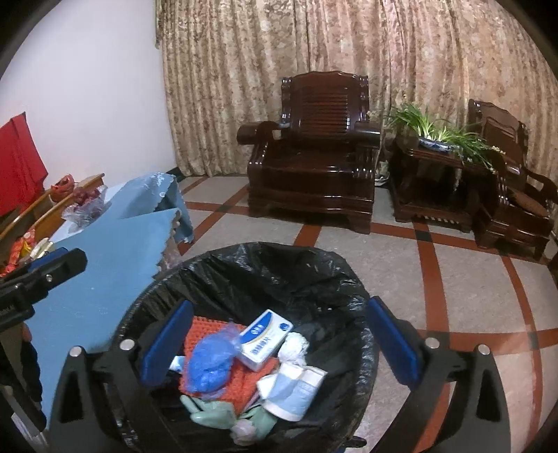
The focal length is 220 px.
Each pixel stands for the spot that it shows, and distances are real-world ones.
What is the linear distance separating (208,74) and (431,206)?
241.5 cm

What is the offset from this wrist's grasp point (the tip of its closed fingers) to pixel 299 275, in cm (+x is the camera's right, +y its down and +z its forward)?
(2.9, 1.9, 17.7)

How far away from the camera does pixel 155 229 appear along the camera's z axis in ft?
1.60

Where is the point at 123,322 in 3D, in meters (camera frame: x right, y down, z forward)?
(-0.231, 0.126, 0.238)

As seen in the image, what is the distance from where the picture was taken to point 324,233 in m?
1.25

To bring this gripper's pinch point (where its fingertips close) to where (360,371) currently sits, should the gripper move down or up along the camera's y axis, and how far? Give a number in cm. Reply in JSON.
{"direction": "down", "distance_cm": 8.7}

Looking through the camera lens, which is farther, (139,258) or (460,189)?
(460,189)

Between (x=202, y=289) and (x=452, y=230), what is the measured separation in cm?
157.5

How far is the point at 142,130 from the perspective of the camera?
72.64 inches

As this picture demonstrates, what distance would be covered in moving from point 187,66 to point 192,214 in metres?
1.79

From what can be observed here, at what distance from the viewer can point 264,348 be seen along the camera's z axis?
0.28m

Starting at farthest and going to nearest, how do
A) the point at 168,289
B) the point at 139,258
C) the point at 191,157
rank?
the point at 191,157, the point at 139,258, the point at 168,289

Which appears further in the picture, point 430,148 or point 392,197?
point 392,197

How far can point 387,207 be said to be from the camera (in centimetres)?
144.5

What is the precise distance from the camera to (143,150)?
194.4 cm

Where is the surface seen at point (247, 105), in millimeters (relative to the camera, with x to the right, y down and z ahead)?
(-316, -1327, 1850)

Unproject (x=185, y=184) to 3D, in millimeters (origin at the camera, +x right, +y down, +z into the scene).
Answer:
(-1114, -628, 2314)

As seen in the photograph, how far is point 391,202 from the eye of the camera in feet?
4.91

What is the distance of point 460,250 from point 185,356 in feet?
4.79

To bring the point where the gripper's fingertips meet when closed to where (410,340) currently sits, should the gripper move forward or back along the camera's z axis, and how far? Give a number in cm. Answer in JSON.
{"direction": "back", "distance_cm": 6.2}

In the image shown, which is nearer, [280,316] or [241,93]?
[280,316]

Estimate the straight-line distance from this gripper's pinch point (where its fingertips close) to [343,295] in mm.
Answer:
134

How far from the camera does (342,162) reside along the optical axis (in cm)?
124.7

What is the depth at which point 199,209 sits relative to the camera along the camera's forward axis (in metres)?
1.70

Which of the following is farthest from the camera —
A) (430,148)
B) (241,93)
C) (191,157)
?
(191,157)

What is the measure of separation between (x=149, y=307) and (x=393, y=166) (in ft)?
6.08

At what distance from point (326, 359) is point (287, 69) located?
6.724ft
